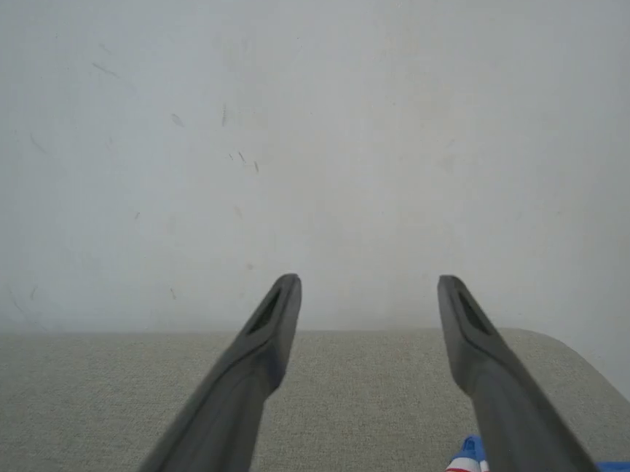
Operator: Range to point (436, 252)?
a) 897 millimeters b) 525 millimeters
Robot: b)
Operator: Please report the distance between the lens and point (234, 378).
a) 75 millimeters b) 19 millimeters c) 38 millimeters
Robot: a)
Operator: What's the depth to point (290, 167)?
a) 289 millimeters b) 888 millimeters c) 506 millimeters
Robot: c)
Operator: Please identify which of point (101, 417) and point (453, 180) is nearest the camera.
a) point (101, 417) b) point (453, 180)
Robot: a)
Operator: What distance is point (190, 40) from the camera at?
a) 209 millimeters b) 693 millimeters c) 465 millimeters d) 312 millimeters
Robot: c)
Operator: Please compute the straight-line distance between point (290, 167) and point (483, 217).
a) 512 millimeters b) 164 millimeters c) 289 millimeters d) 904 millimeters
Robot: c)
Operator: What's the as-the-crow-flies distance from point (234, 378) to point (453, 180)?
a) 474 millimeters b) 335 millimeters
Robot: a)
